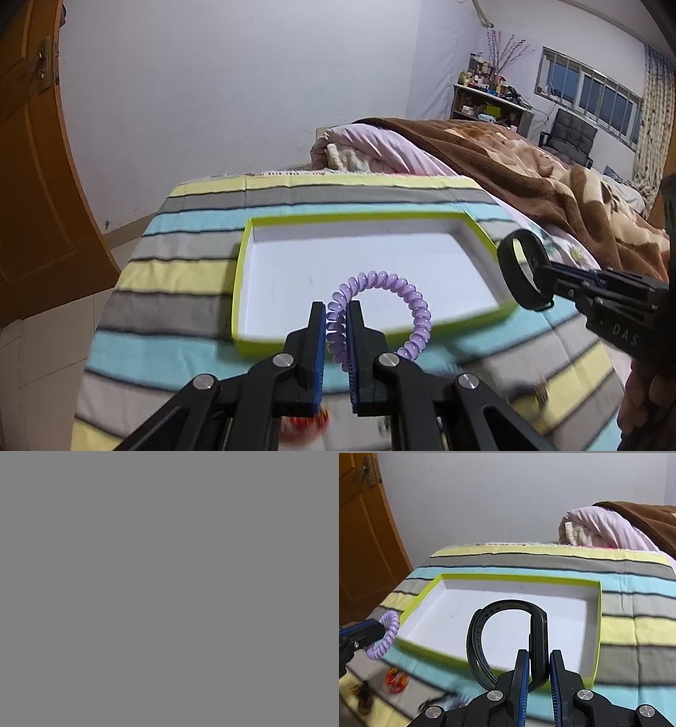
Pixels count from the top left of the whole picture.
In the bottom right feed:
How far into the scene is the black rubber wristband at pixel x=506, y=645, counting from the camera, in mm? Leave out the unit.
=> 241
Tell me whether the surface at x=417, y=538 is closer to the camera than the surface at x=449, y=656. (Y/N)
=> N.
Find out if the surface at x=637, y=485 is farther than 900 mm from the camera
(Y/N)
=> Y.
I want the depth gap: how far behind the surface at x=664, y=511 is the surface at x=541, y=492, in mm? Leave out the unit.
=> 673
